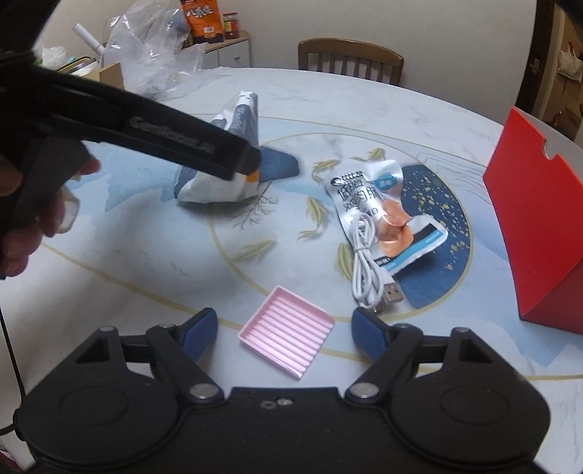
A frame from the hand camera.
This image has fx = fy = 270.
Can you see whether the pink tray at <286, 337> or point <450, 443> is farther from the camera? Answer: pink tray at <286, 337>
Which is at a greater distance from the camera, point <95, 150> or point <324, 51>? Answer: point <324, 51>
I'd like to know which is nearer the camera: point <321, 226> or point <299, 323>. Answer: point <299, 323>
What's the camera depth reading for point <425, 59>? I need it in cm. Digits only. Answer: 84.1
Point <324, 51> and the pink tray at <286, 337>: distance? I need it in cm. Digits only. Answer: 119.1
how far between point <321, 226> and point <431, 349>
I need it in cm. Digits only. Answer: 14.9
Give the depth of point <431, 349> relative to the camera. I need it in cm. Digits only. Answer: 7.8
